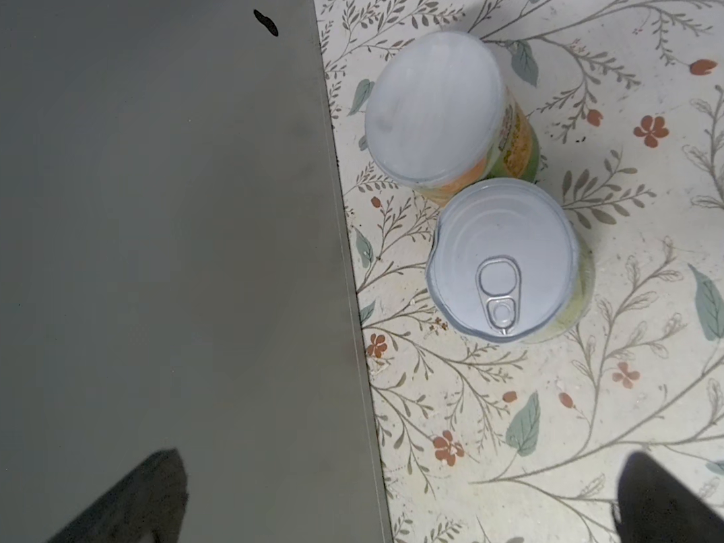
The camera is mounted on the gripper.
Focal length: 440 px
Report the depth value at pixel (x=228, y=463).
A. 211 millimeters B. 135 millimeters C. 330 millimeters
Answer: A. 211 millimeters
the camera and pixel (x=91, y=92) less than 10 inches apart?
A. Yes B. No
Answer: A. Yes
